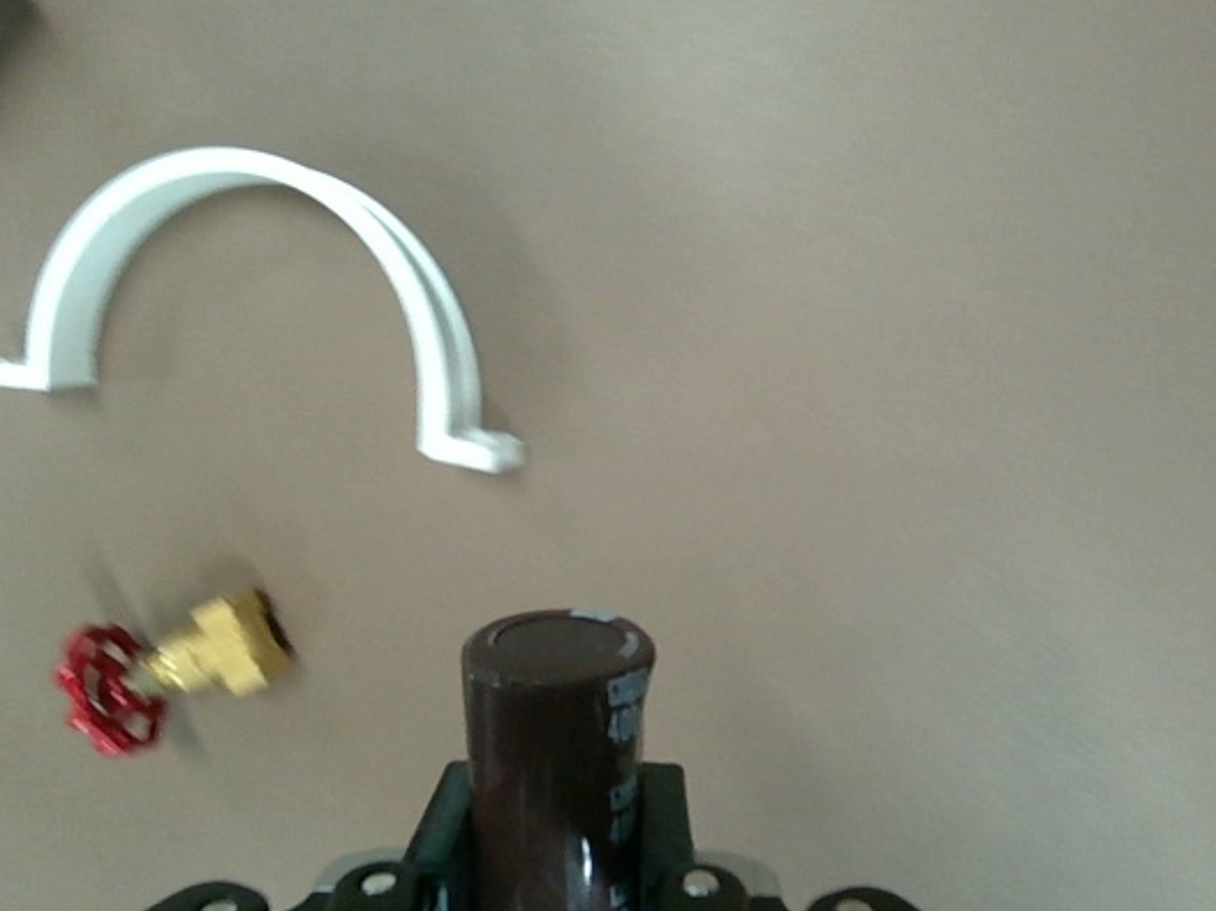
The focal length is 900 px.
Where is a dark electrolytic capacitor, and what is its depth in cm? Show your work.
Pixel: (555, 680)
Opposite edges: (475, 825), (636, 825)
Span in the image = 636 - 475 = 161 px
Physical span: about 2.4 cm
Depth = focal length * physical span / span in the image = 900 * 2.4 / 161 = 13.4 cm
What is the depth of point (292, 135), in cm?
31.1
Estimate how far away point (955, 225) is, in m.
0.276
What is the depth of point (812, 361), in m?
0.293
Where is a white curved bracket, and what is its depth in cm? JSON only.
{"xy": [89, 255], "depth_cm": 31.6}
